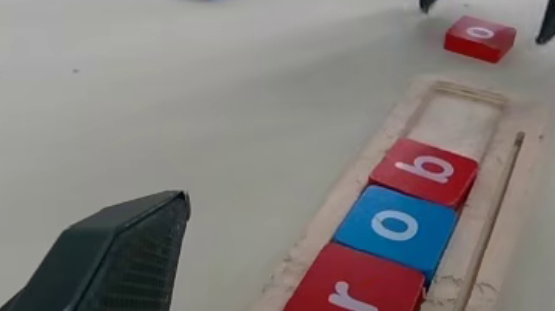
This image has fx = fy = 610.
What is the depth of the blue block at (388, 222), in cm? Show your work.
Physical size ≈ 3.5 cm
Endpoints: (353, 206), (444, 248)
Size in pixels = √((444 - 353)² + (248 - 206)²) = 100 px
Depth = focal length · physical size / size in pixels = 610 · 3.5 / 100 = 21.4 cm
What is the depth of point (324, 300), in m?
0.171
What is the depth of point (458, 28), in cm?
34.7
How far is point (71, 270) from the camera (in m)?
0.069
